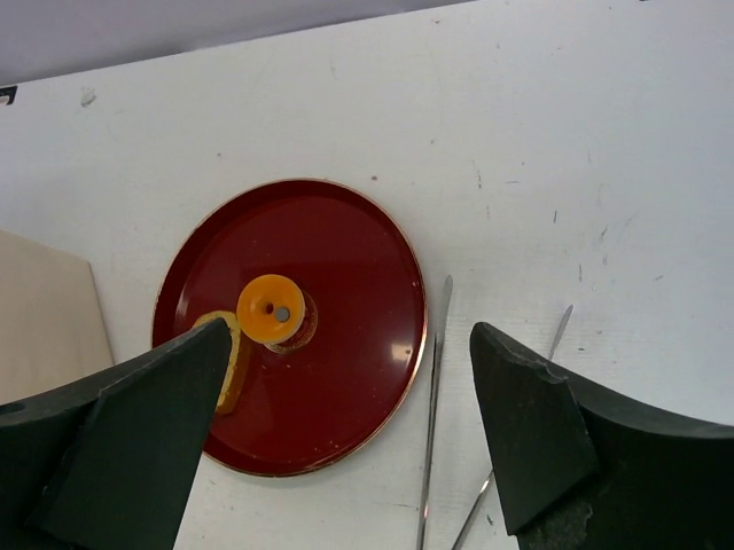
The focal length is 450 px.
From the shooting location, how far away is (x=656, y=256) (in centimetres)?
39.4

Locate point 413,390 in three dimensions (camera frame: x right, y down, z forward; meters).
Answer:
(0.043, 0.102, 0.423)

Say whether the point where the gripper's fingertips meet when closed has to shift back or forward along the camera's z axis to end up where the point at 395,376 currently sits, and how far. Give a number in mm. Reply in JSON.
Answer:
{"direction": "forward", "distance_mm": 277}

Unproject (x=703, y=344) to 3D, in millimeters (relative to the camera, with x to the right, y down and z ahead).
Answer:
(278, 52, 367)

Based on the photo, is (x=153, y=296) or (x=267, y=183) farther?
(x=153, y=296)

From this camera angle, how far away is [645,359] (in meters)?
0.376

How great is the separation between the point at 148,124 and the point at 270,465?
0.472 metres

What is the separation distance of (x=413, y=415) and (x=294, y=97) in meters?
0.395

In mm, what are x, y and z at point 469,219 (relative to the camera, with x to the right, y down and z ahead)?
(102, -62, 449)

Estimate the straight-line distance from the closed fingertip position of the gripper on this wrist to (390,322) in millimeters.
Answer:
294

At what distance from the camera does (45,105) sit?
671mm

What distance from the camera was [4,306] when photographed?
40.0 centimetres

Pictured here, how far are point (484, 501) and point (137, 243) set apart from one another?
0.486 metres

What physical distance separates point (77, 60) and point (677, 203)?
0.794 meters

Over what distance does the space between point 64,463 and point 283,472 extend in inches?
14.67

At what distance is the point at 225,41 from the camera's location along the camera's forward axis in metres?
0.603

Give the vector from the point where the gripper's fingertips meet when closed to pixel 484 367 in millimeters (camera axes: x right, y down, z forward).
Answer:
(41, 9, -16)

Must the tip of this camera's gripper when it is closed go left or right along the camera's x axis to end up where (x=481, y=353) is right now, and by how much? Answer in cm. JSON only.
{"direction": "right", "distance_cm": 4.1}

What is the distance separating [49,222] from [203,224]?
0.270m

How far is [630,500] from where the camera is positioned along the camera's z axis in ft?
0.201

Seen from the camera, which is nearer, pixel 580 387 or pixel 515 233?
pixel 580 387

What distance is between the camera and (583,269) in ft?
1.338

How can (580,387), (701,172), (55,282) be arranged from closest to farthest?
(580,387) → (701,172) → (55,282)

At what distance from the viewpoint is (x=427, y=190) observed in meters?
0.469

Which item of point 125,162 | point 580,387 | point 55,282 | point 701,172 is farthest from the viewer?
point 125,162

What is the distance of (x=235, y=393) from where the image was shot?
18.01 inches

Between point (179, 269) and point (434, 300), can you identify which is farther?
point (179, 269)
